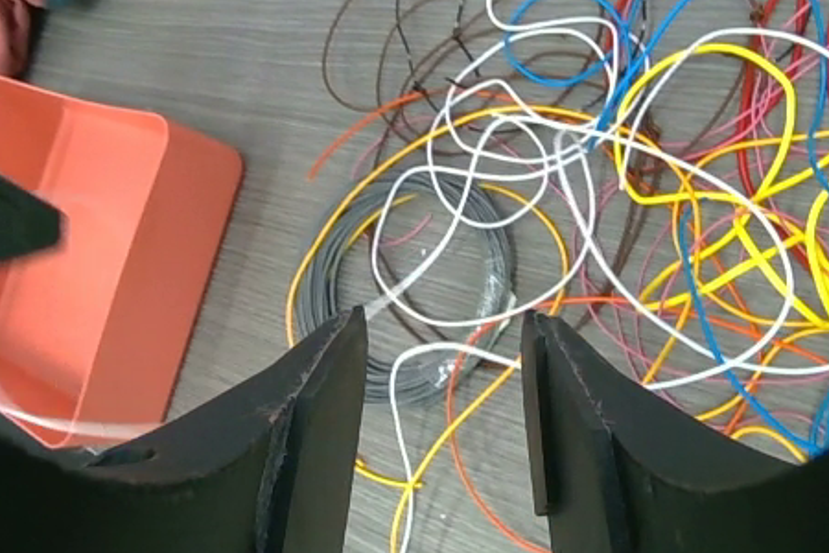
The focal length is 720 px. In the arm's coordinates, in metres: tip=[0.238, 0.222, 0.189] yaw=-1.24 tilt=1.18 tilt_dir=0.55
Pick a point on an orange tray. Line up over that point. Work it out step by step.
Orange tray: pixel (69, 336)
Going straight down, the gripper lands at: (647, 386)
Offset right in the image ≈ -0.371 m
Offset up in the image ≈ 0.040 m
Image right, in the arm's axes = (cos(yaw), sin(yaw)) = (cos(-1.24), sin(-1.24)) = (0.325, -0.946)
Image up, in the arm's axes = (-sin(yaw), cos(yaw)) = (0.946, 0.325)
Move = offset right × image right + offset up × image up = -0.371 × (0.325, -0.946) + 0.040 × (0.946, 0.325) = (-0.083, 0.364) m
New position = tip + move = (0.238, 0.222) + (-0.083, 0.364) = (0.155, 0.586) m
Length of the move = √((-0.083)² + 0.364²) = 0.373 m
Already lined up (within 0.02 m)? 0.373 ≥ 0.02, so no
